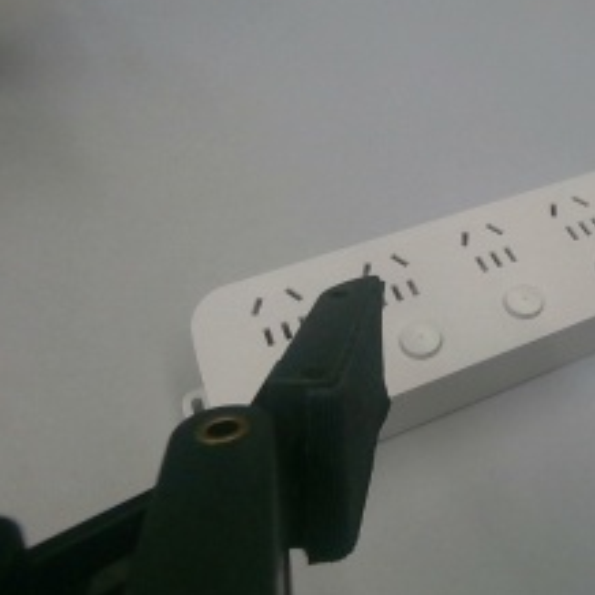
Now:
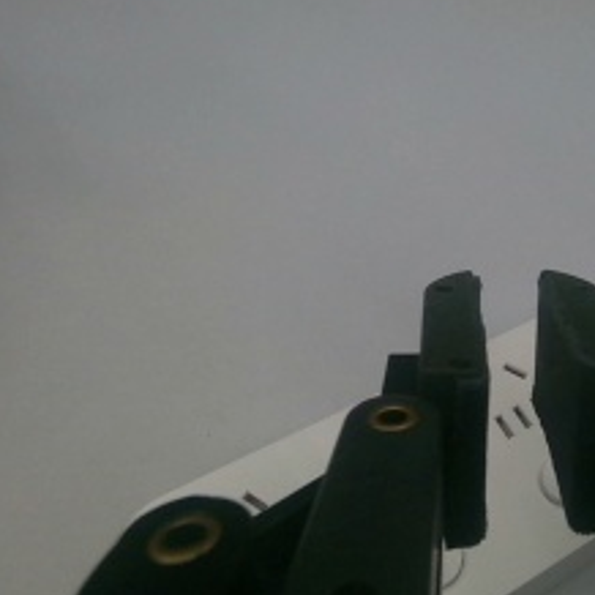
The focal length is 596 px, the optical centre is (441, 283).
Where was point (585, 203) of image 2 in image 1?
[573, 128]
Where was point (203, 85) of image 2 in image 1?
[256, 7]
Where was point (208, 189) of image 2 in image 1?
[258, 91]
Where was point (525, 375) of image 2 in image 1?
[501, 234]
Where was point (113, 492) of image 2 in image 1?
[178, 301]
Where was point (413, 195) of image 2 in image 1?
[429, 109]
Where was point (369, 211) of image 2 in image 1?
[391, 119]
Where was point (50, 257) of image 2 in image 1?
[128, 132]
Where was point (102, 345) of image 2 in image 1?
[170, 199]
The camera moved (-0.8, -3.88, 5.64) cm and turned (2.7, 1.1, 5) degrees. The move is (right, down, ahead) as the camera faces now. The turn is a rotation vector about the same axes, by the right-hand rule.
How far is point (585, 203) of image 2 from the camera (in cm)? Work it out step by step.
In image 1: (573, 128)
Lens distortion: small
Without the rotation = (573, 128) rotated by (-2.7, -1.1, -5) degrees = (547, 148)
Shift in y = 148 - 203 = -55 px
Pixels from centre = 148 - 283 = -135 px
Depth = (focal length × move down - pixels from centre × move ahead) / shift = (596 × (-3.88) - (-135) × 5.64) / (-55) = (-2312.48 - (-761.4)) / (-55) = -1551.08 / (-55) = 28.2 cm
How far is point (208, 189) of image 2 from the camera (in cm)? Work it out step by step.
In image 1: (258, 91)
Lens distortion: small
Without the rotation = (258, 91) rotated by (-2.7, -1.1, -5) degrees = (233, 137)
Shift in y = 137 - 189 = -52 px
Pixels from centre = 137 - 283 = -146 px
Depth = (focal length × move down - pixels from centre × move ahead) / shift = (596 × (-3.88) - (-146) × 5.64) / (-52) = (-2312.48 - (-823.44)) / (-52) = -1489.04 / (-52) = 28.6 cm
